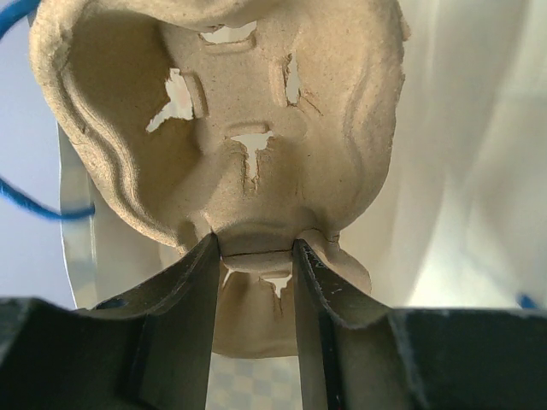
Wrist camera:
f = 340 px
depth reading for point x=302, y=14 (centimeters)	9.6
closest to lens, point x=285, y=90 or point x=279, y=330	point x=285, y=90
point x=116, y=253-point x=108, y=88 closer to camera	point x=108, y=88
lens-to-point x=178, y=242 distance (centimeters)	13.8
